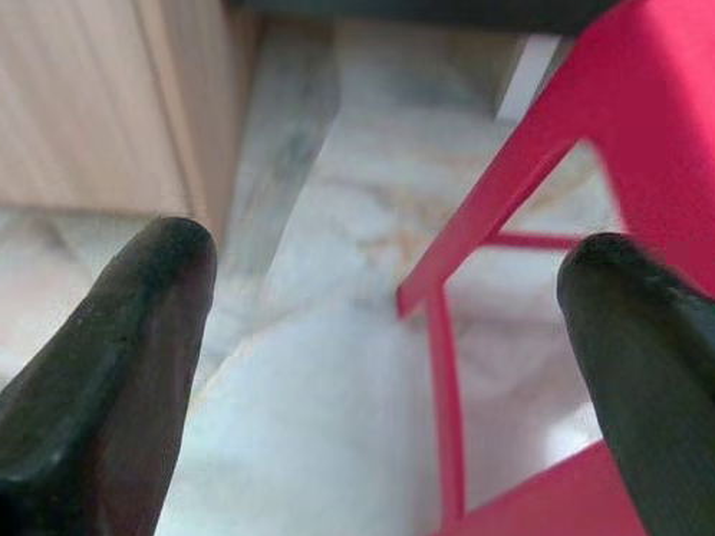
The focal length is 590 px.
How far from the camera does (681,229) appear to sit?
0.22 m

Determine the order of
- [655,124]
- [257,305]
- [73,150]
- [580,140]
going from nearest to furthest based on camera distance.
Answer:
[655,124] < [580,140] < [73,150] < [257,305]

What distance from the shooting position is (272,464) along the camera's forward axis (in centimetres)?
56.1

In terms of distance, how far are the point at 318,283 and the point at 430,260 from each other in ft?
0.49

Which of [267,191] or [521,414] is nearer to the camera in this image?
[521,414]

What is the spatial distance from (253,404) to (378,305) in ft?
0.56

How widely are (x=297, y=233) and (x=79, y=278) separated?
0.25 meters

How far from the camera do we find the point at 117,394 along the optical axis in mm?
61

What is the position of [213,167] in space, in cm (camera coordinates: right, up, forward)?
(-14.2, 9.9, 56.5)

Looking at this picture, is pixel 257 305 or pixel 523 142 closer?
pixel 523 142

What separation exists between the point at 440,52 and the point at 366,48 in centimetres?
11.0

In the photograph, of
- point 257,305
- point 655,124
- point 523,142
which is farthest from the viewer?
point 257,305

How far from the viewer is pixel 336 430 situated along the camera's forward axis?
0.58 meters

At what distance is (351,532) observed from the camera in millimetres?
540

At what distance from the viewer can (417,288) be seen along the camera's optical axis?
1.954 feet

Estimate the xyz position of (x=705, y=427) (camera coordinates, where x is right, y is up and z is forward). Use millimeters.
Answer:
(39, -18, 66)

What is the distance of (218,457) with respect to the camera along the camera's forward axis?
0.56 m

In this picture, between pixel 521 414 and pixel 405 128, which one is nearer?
pixel 521 414

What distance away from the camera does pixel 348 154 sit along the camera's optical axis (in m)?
0.75

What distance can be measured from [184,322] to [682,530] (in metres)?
0.07

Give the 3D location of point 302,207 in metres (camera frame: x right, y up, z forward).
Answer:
(-0.068, 0.074, 0.705)

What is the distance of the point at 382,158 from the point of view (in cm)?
75.5

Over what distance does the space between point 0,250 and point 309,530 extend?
0.45 metres
